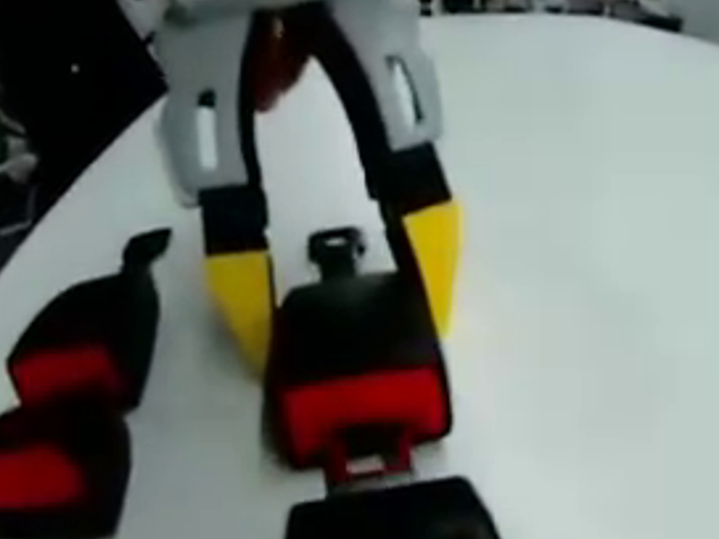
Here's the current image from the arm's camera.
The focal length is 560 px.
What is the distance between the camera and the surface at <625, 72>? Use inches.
about 25 inches
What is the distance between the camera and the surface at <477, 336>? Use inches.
about 8 inches
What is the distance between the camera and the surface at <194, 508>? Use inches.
about 6 inches
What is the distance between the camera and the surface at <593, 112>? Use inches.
about 18 inches
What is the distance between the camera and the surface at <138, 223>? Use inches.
about 14 inches
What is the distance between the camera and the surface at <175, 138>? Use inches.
about 7 inches
